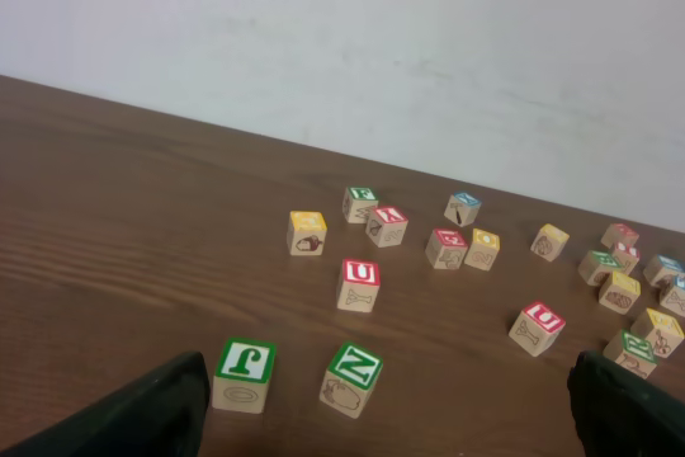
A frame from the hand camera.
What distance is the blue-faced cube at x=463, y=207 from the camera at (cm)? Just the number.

50.4

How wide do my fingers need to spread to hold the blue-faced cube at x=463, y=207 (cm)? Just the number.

3.7

